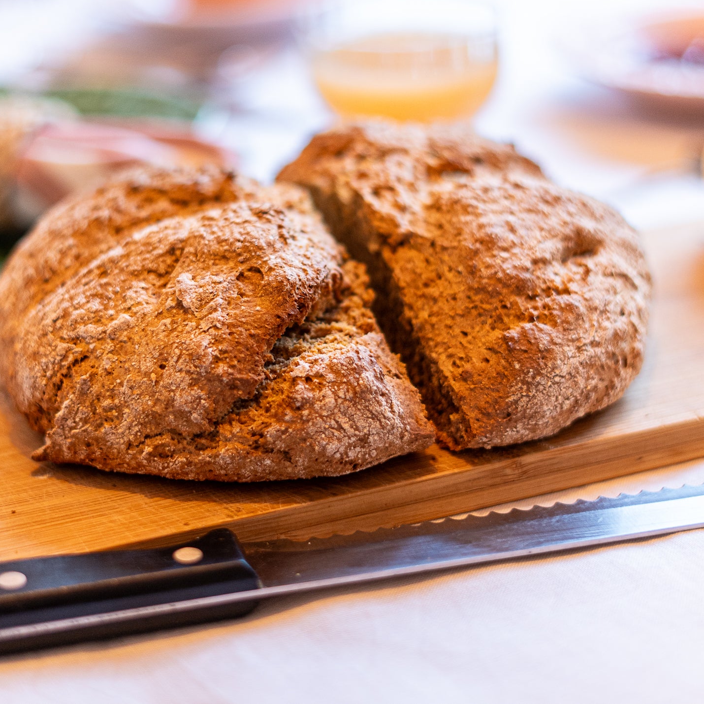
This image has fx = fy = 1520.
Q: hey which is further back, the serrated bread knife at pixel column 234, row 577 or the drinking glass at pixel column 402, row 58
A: The drinking glass.
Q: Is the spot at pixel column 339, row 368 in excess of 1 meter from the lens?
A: Nope.
